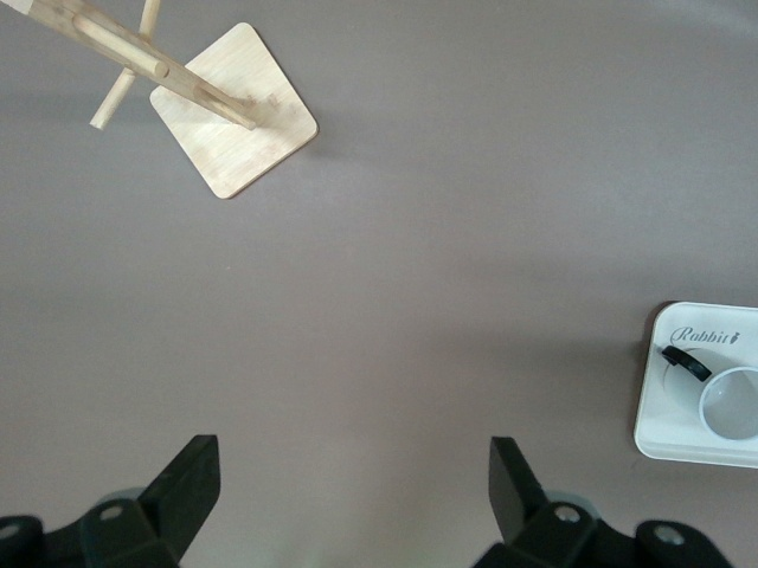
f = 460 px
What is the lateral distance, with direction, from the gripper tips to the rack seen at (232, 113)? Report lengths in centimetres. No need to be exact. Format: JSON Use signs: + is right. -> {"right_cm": -15}
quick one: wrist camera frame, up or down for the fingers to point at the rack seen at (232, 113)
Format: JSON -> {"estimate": "up"}
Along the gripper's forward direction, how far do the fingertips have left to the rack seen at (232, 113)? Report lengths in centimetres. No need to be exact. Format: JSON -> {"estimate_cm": 35}
